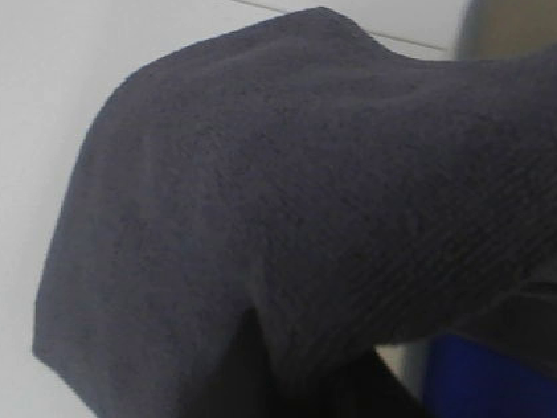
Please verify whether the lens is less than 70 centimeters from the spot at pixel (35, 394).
yes
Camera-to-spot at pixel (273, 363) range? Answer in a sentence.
By my estimate, the spot at pixel (273, 363) is 10 centimeters from the camera.
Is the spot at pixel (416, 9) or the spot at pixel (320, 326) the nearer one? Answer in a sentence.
Checking the spot at pixel (416, 9) against the spot at pixel (320, 326), the one with less depth is the spot at pixel (320, 326).
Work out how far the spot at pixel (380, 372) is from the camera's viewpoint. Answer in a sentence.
The estimated depth of the spot at pixel (380, 372) from the camera is 9 centimeters.
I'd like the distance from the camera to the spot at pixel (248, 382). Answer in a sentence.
The camera's distance to the spot at pixel (248, 382) comes out to 9 centimeters.
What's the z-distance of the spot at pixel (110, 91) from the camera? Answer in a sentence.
Relative to the camera, the spot at pixel (110, 91) sits at a depth of 52 centimeters.
